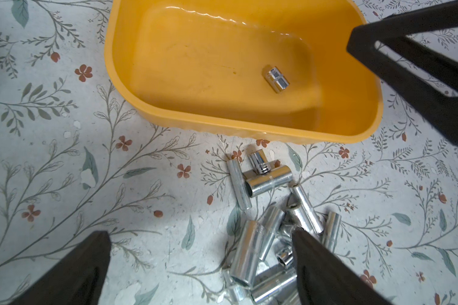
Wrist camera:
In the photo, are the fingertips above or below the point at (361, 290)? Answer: Above.
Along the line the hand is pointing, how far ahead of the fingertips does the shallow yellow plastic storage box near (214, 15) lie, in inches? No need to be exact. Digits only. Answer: 8
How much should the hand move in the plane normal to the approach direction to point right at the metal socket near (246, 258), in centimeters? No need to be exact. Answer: right: 3 / down: 8
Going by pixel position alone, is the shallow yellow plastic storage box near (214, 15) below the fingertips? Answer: Nope.
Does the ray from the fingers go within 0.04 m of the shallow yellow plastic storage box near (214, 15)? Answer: Nope.
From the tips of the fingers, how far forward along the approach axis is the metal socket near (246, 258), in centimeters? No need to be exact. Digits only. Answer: 4
